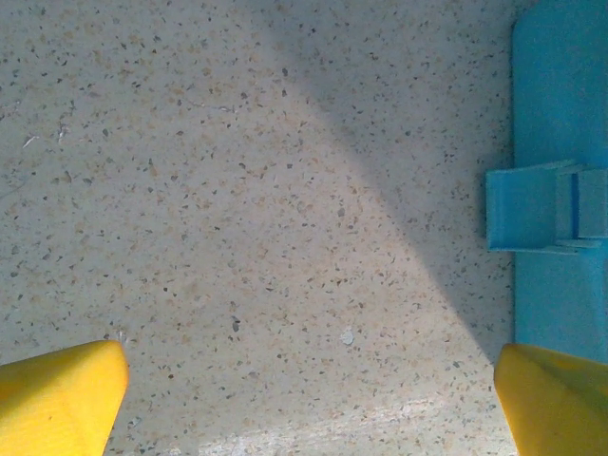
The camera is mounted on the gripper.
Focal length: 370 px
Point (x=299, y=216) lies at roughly 205 mm from the camera.
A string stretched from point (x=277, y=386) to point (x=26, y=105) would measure 191 mm.
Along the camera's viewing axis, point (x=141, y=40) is 188 mm out.
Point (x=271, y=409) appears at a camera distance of 202 mm.
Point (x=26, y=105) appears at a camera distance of 177 mm.
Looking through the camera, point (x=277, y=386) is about 202 mm away.
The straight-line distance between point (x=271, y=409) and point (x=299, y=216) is 107 mm.
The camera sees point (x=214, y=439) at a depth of 195 mm.
